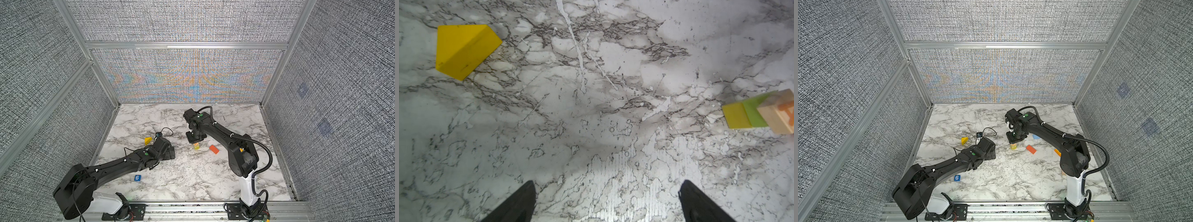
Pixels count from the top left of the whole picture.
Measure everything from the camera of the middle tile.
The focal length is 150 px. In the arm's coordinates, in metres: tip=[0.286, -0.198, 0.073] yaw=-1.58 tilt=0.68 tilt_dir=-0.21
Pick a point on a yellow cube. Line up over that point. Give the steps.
Yellow cube: at (735, 116)
Where the gripper would land: (595, 168)
Gap right in the picture ≈ 0.170 m
Gap up in the picture ≈ 0.053 m
Picture right, in the arm's axes = (cos(yaw), sin(yaw)) = (cos(-1.58), sin(-1.58)) = (-0.009, -1.000)
Picture up, in the arm's axes = (-sin(yaw), cos(yaw)) = (1.000, -0.009)
Move = gap right × picture right + gap up × picture up = 0.170 × (-0.009, -1.000) + 0.053 × (1.000, -0.009) = (0.051, -0.170) m
Target = tip + move = (0.286, -0.198) + (0.051, -0.170) = (0.337, -0.368) m
Length of the move = √(0.051² + (-0.170)²) = 0.177 m
Lined up before the move (within 0.02 m)? 0.177 ≥ 0.02, so no
